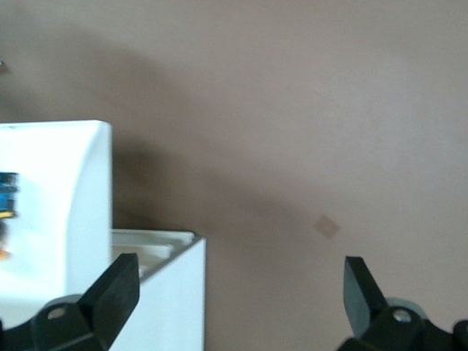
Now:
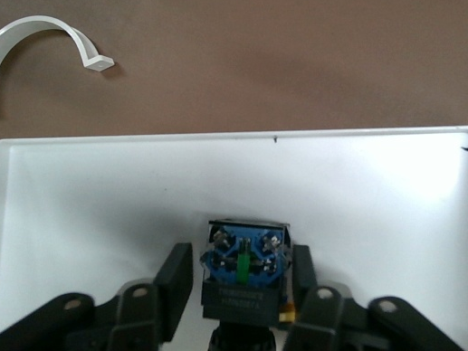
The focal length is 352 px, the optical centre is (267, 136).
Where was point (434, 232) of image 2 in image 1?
[84, 177]
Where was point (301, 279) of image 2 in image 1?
on the gripper
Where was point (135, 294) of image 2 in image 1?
on the gripper
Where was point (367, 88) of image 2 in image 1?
[177, 80]
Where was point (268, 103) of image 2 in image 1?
[110, 92]
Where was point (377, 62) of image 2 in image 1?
[184, 61]
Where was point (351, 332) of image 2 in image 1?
on the gripper
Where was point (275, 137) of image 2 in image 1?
[11, 127]
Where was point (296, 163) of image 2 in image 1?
[21, 141]
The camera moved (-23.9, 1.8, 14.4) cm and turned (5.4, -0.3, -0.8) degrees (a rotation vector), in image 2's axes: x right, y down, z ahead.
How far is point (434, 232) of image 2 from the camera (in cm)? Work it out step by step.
In image 1: (84, 177)
Lens distortion: small
With the camera's turn undone = (84, 177) rotated by (-5.4, 0.3, 0.8) degrees = (83, 208)
Shift in x = 83 - 434 = -351 px
Pixels from centre = 83 - 267 = -184 px
Depth = (focal length * move right - pixels from centre * move ahead) / shift = (352 * (-23.9) - (-184) * 14.4) / (-351) = (-8412.8 - (-2649.6)) / (-351) = -5763.2 / (-351) = 16.4 cm
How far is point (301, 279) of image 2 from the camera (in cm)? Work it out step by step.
In image 1: it moves with the camera, so can't triangulate
Depth by eye: about 12.7 cm
